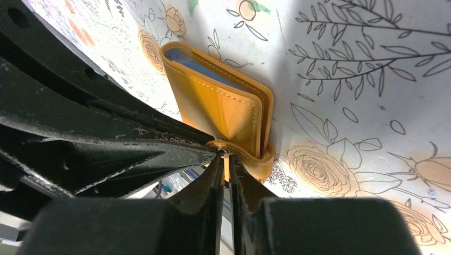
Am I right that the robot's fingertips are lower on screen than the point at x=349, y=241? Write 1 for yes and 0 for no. 0.
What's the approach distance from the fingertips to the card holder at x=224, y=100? 5 mm.
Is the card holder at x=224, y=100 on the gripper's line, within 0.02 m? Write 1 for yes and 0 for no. 0
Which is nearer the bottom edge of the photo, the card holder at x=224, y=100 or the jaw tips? The jaw tips.
